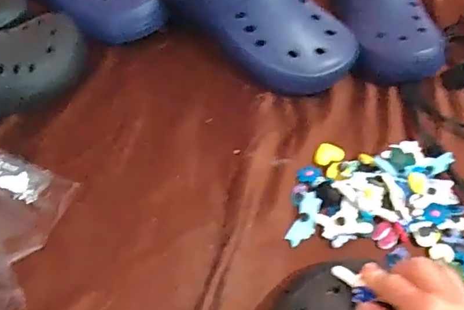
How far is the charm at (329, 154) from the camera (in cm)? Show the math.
Edges: (313, 155), (345, 155)
Actual size ≈ 3.7 cm
Size in pixels = 345 - 313 = 32 px
Focal length ≈ 440 px
Depth = focal length * actual size / size in pixels = 440 * 3.7 / 32 = 50.9 cm
